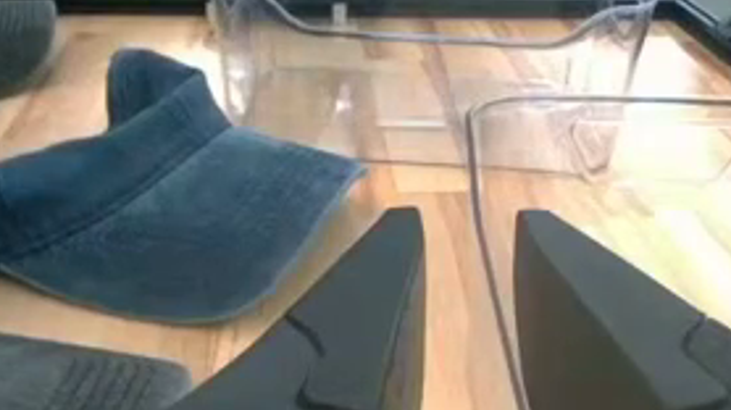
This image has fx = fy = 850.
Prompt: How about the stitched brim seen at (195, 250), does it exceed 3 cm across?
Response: yep

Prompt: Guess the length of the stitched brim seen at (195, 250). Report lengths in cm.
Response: approximately 12.9 cm

